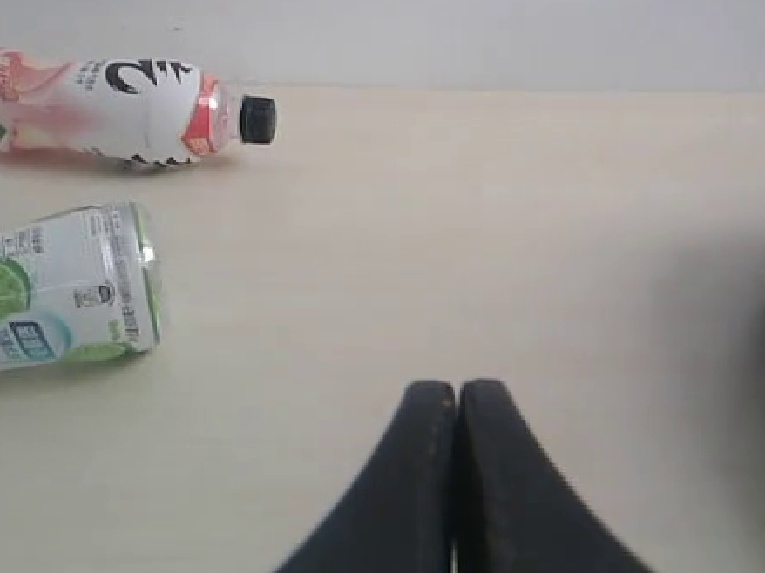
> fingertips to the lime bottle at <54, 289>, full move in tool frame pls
16.0 cm to the left; 8.1 cm down; 21.8 cm forward
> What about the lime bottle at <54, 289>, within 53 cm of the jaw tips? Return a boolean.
true
